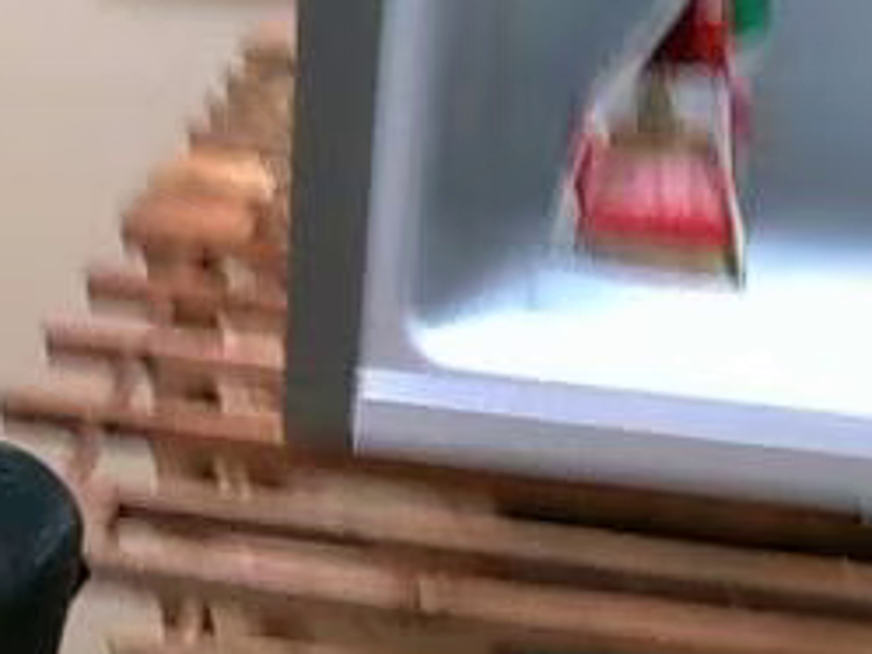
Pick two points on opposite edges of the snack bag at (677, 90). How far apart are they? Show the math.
Actual size ≈ 5.0 cm
Edge pixels: (599, 76), (751, 103)
Apparent size = √((751 − 599)² + (103 − 76)²) = 154 px
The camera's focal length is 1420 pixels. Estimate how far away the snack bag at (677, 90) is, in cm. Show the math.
Depth = focal length × actual size / apparent size = 1420 × 5.0 / 154 = 46.1 cm
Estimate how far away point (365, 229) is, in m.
0.40
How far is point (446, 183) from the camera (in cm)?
43.1
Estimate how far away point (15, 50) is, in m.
0.84
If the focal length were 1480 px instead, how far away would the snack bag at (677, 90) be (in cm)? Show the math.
Depth = focal length × actual size / apparent size = 1480 × 5.0 / 154 = 48.1 cm
